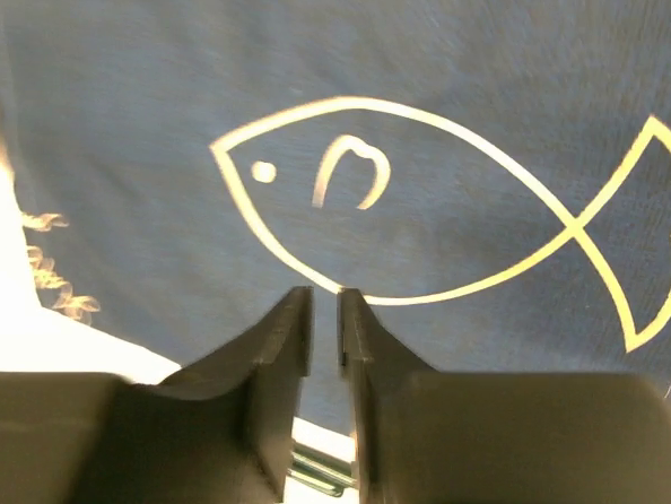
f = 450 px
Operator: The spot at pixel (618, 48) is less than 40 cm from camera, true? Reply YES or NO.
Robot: YES.
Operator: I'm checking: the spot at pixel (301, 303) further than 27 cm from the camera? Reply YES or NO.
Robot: NO.
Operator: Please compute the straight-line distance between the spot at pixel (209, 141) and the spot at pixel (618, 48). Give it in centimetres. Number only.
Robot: 19.8
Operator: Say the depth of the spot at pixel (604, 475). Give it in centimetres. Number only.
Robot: 2.9
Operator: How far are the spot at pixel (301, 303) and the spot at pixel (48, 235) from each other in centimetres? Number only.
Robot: 30.8
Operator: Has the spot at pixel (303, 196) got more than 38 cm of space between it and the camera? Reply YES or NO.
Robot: NO.
